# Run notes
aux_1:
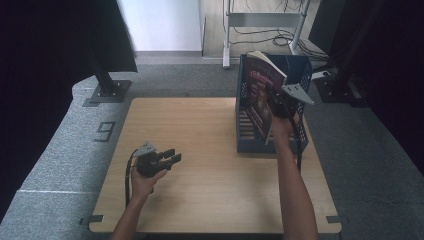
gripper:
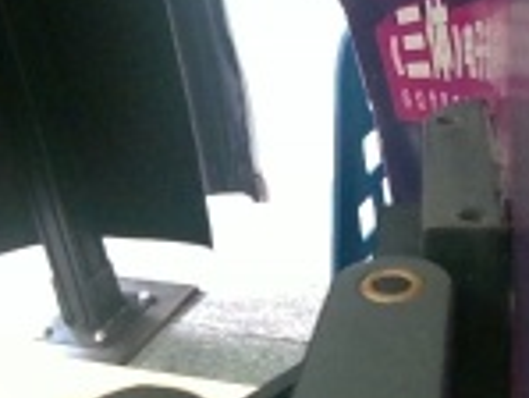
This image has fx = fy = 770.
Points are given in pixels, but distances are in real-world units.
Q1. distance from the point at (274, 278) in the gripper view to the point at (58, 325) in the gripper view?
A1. I'd say 0.42 metres.

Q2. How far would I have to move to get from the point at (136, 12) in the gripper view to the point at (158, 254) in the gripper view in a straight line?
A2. approx 0.61 metres

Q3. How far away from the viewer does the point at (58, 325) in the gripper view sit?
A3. The depth is 1.68 metres.

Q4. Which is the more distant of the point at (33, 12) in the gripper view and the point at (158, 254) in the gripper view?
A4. the point at (158, 254) in the gripper view

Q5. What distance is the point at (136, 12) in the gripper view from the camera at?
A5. Close to 1.41 metres.

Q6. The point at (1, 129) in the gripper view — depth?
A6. Maybe 1.58 metres.

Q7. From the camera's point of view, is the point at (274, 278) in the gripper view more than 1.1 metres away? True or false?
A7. true

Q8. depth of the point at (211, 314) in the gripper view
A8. That's 1.65 metres.

